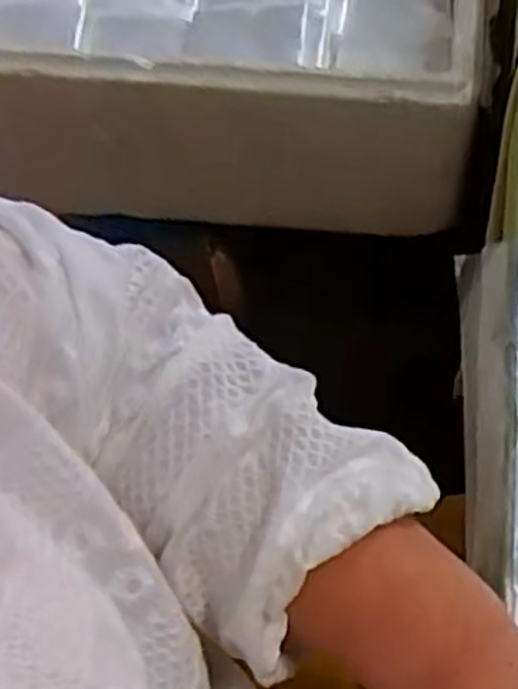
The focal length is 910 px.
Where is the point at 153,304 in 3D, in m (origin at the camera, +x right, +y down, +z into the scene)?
(-0.042, -0.015, 0.387)

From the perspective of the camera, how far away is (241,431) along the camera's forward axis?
0.361 metres

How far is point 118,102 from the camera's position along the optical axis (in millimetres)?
691

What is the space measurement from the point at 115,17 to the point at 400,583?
531mm

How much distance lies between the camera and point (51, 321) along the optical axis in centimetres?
33.8

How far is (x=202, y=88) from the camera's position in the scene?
65.8 cm

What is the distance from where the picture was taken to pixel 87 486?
0.326 meters

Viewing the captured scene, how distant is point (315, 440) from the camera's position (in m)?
0.360

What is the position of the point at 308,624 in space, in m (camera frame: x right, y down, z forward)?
(0.019, 0.112, 0.354)

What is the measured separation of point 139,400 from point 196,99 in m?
0.354

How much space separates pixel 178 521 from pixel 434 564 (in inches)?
4.14

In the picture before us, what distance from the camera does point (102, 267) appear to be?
38.3cm

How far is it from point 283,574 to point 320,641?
3.3 centimetres

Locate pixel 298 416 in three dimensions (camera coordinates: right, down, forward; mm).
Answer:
(16, 29, 363)

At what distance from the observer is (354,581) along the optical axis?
0.348 meters

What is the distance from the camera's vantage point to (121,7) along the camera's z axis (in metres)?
0.729
